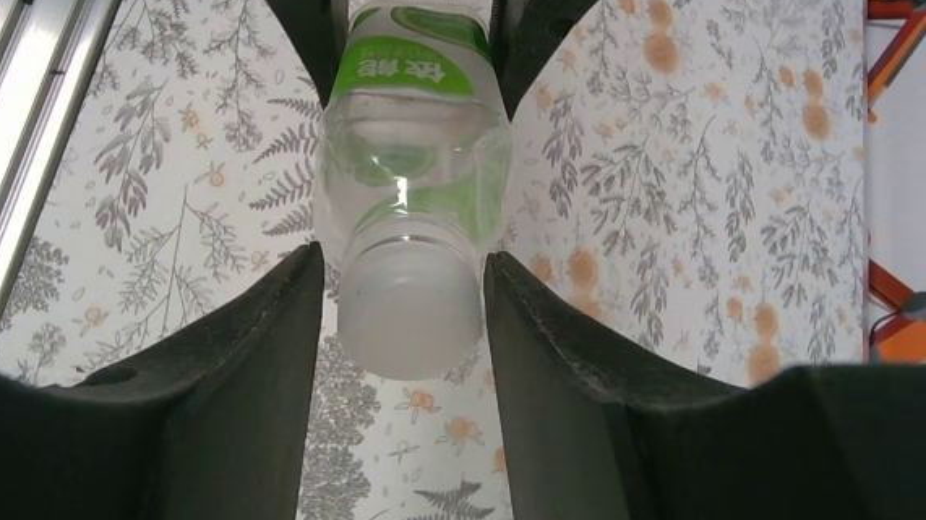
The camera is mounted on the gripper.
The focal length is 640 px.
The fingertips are 11 inches off the work surface.
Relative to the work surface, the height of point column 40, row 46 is 0 inches.
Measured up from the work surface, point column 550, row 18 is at 11 inches.
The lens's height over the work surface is 16 inches.
